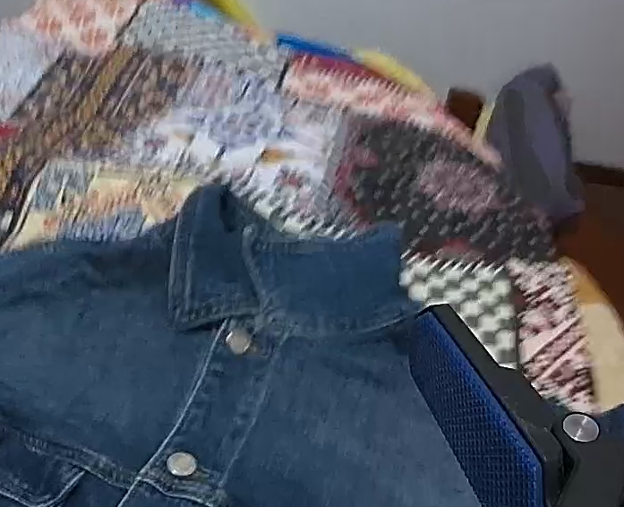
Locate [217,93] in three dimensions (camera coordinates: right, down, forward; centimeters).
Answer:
(-11.5, -19.9, 66.0)

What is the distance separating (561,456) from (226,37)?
77.6cm

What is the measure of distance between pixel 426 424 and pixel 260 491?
0.119m

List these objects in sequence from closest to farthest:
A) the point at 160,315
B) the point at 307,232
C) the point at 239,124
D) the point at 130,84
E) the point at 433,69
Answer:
1. the point at 160,315
2. the point at 307,232
3. the point at 239,124
4. the point at 130,84
5. the point at 433,69

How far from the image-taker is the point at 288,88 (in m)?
0.720

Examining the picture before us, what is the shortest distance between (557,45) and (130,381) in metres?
1.686

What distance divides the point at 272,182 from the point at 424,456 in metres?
0.280

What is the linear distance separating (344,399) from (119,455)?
147 mm

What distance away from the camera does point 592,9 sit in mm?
1478

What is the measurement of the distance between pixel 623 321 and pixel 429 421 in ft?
4.236

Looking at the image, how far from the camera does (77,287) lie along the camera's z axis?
14.67 inches

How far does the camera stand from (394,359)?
0.384m

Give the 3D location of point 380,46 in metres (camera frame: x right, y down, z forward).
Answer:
(0.225, -0.604, 1.566)

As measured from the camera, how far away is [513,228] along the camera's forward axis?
1.826 feet

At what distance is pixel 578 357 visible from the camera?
418 mm

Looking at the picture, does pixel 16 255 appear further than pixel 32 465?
Yes

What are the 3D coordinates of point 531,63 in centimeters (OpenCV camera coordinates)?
(73.1, -55.9, 160.0)

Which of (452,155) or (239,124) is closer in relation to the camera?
(239,124)

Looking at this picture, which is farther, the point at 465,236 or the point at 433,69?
the point at 433,69

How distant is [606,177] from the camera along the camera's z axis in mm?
1880

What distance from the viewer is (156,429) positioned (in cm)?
31.3

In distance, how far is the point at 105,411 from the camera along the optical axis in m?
0.314

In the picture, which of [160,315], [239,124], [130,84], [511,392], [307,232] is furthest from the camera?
[130,84]
